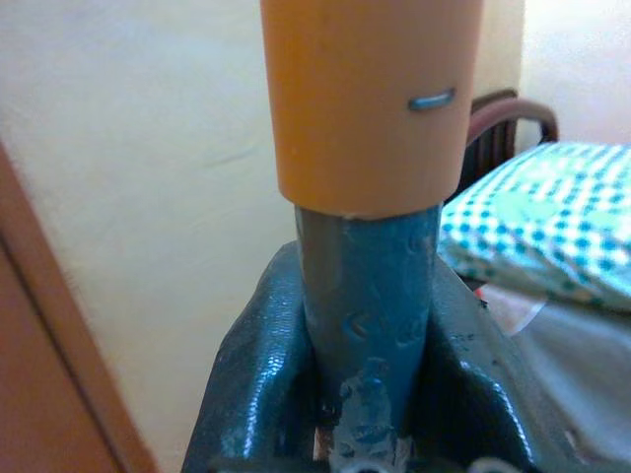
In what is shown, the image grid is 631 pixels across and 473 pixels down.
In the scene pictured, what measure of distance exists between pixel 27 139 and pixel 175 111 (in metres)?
0.16

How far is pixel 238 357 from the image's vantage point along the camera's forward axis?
0.198 ft

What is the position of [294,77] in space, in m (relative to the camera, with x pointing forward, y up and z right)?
(0.052, 0.021, -0.004)

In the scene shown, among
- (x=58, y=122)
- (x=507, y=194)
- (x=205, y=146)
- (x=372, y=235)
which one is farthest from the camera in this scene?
(x=507, y=194)

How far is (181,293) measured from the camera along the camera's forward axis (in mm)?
561

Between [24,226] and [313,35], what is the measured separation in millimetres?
480

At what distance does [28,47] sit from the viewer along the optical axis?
0.39m

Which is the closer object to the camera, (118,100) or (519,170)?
(118,100)

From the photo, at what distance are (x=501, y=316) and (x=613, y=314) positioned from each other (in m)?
0.15

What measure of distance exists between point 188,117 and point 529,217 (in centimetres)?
51.3

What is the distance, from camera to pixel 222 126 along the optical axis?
54.8 centimetres

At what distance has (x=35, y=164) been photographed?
1.346ft

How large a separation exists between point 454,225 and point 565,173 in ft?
0.80

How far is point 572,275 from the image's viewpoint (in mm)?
550

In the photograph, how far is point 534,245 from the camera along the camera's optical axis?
580mm

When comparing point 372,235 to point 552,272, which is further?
point 552,272

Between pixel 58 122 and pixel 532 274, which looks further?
pixel 532 274

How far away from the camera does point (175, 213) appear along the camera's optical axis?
52.9 centimetres

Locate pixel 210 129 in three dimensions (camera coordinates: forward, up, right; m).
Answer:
(0.537, 0.142, -0.151)

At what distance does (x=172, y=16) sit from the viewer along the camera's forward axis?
1.544 feet

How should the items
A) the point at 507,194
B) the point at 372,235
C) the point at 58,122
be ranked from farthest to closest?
the point at 507,194 → the point at 58,122 → the point at 372,235

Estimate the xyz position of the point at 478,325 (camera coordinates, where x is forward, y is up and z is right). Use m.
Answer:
(0.063, -0.014, 0.025)

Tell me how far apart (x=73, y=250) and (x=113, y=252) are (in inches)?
1.74
